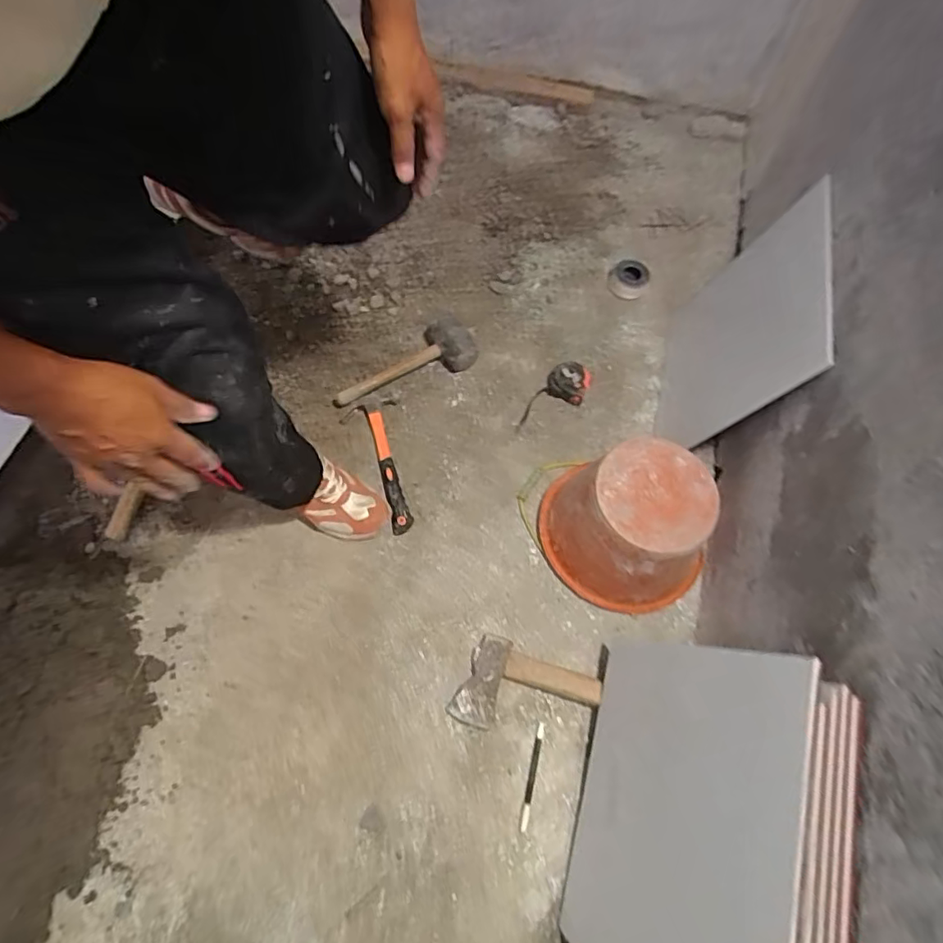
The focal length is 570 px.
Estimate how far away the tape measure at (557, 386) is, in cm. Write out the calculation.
Opposite edges: (568, 361), (517, 431)
Actual size ≈ 17.3 cm
Apparent size = √((568 - 517)² + (431 - 361)²) = 87 px
Depth = focal length · actual size / apparent size = 570 · 17.3 / 87 = 113.3 cm
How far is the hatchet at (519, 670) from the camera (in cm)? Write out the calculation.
Opposite edges: (473, 651), (598, 705)
Actual size ≈ 21.5 cm
Apparent size = √((598 - 473)² + (705 - 651)²) = 136 px
Depth = focal length · actual size / apparent size = 570 · 21.5 / 136 = 90.1 cm
